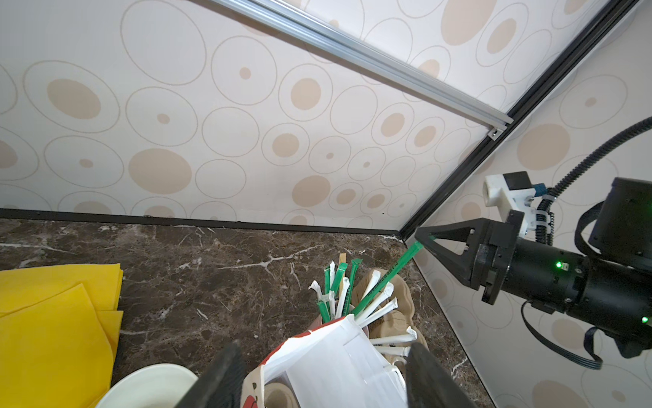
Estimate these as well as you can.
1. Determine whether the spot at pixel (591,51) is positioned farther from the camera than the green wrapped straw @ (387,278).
yes
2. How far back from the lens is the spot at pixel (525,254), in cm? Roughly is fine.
25 centimeters
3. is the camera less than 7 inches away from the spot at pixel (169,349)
no
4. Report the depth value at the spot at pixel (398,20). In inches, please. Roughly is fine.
17 inches
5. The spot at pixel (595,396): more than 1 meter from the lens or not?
no
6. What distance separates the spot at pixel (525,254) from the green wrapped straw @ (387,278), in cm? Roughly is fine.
20 centimeters
